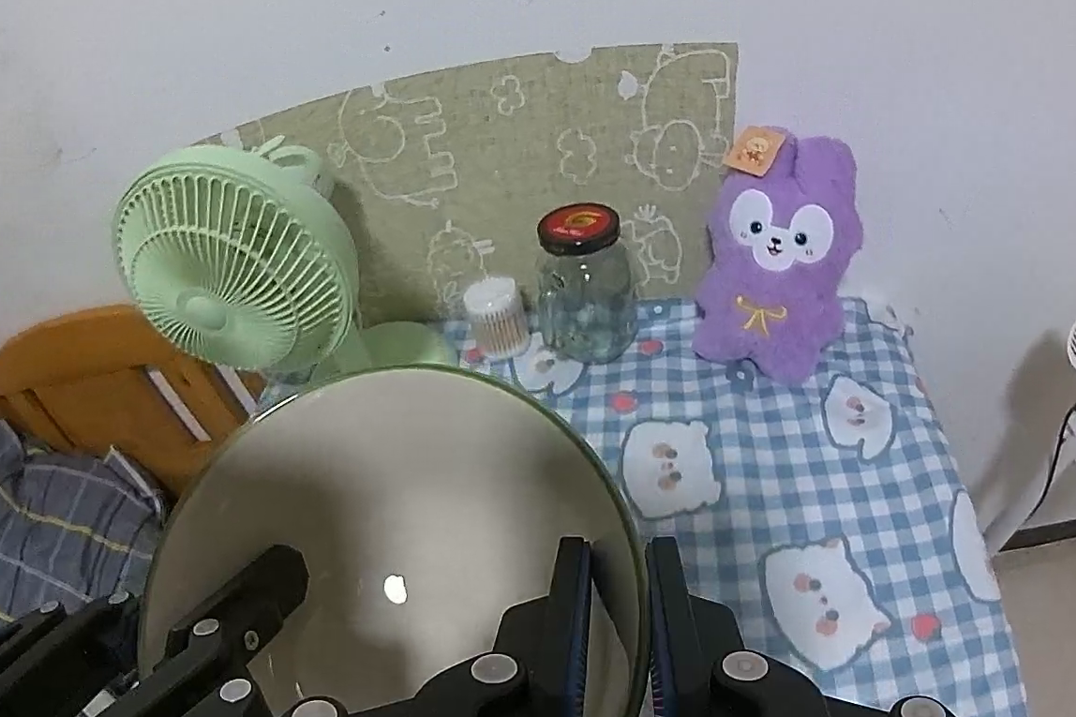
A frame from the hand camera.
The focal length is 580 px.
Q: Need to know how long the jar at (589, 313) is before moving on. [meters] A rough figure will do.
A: 0.15 meters
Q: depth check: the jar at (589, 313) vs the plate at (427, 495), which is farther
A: the jar
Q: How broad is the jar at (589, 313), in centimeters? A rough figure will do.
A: 9 centimeters
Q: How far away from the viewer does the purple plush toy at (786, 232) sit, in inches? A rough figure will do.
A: 18 inches
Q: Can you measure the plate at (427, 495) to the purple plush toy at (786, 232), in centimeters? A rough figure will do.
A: 39 centimeters
